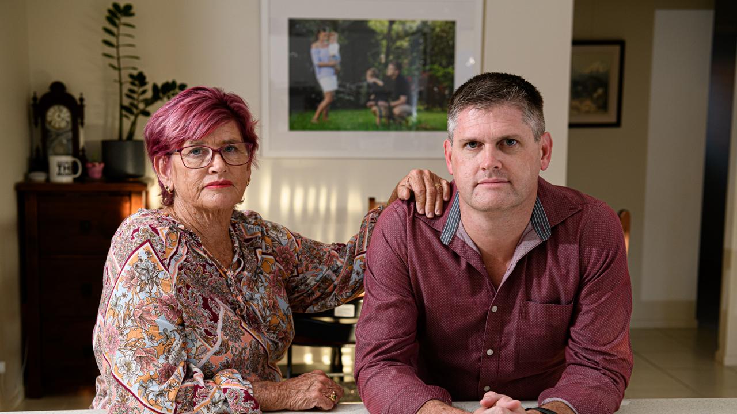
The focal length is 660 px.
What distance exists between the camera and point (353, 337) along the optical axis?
8.75 ft

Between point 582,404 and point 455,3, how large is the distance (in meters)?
2.81

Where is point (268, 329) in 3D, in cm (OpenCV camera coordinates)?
(-25, 30, 163)

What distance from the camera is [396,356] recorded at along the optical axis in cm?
146

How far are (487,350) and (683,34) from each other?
4.33 m

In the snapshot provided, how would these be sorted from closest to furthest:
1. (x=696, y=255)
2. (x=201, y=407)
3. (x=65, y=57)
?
(x=201, y=407) → (x=65, y=57) → (x=696, y=255)

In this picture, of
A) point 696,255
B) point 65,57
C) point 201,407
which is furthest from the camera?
point 696,255

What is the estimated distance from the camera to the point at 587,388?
1.39 meters

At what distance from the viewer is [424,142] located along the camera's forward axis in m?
3.80

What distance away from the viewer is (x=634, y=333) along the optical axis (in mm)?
5066

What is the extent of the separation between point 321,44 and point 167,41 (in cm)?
84

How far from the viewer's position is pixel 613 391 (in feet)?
4.54

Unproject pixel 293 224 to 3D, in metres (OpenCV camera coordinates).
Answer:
(-0.43, 0.10, 3.78)

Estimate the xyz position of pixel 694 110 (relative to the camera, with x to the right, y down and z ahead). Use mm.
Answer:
(2461, -728, 4988)

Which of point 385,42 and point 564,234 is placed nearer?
point 564,234

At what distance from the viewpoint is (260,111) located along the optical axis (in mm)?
3688

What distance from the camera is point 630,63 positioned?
4.94 meters

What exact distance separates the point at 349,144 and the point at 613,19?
247 cm

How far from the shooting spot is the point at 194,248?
1.53 m

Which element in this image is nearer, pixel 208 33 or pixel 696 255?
pixel 208 33

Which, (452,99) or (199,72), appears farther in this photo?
(199,72)

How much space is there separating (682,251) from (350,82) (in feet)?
10.1

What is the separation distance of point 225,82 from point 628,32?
121 inches
